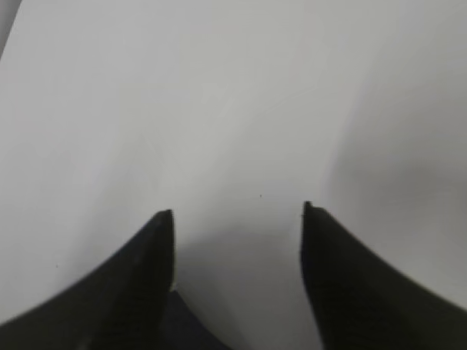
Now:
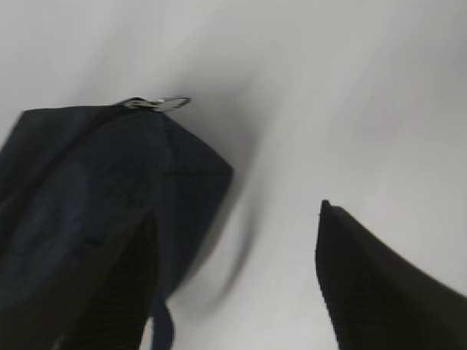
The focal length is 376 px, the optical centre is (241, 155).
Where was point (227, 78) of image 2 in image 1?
[273, 214]
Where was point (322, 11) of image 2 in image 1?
[415, 93]
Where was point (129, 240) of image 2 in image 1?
on the gripper
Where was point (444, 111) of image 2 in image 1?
out of view
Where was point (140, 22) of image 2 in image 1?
[169, 146]
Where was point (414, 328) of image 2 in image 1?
on the gripper
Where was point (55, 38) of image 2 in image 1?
[90, 175]
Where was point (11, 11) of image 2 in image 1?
[59, 150]
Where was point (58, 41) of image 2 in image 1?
[93, 179]
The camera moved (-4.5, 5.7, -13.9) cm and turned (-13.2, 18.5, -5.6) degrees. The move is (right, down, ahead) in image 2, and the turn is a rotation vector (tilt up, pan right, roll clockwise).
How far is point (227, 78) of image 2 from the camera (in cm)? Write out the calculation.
Match in image 1: (273, 214)
Lens distortion: small
Corrected for the turn = (273, 214) rotated by (13.2, -18.5, 5.6) degrees = (148, 123)
Disparity in x = 148 - 227 = -79 px
Pixels from centre = 148 - 241 = -93 px
Depth = (focal length × move right - pixels from centre × move ahead) / disparity = (376 × (-4.5) - (-93) × (-13.9)) / (-79) = (-1692 - 1292.7) / (-79) = -2984.7 / (-79) = 37.8 cm
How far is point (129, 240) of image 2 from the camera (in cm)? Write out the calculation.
Match in image 1: it moves with the camera, so can't triangulate
Depth by eye ≈ 9.5 cm
